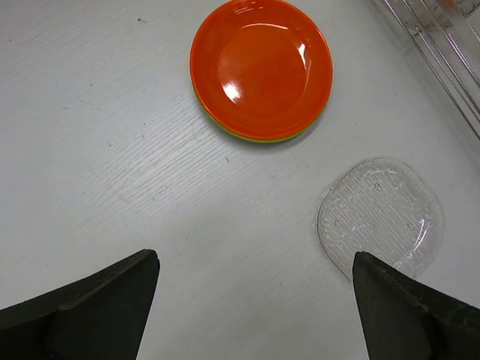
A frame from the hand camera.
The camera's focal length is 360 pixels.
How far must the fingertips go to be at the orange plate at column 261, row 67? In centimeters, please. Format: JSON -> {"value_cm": 29.7}
